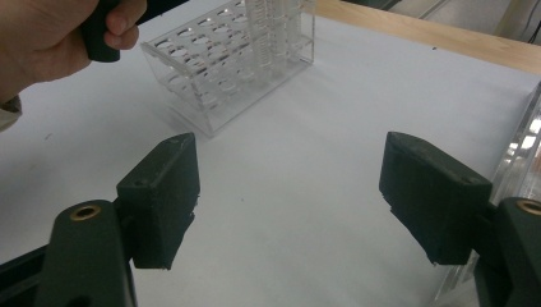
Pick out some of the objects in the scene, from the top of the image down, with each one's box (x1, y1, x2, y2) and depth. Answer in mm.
1. clear plastic box: [142, 0, 315, 137], 229 mm
2. clear test tube: [245, 0, 272, 81], 256 mm
3. clear test tube: [286, 0, 301, 59], 275 mm
4. clear test tube: [269, 0, 287, 73], 271 mm

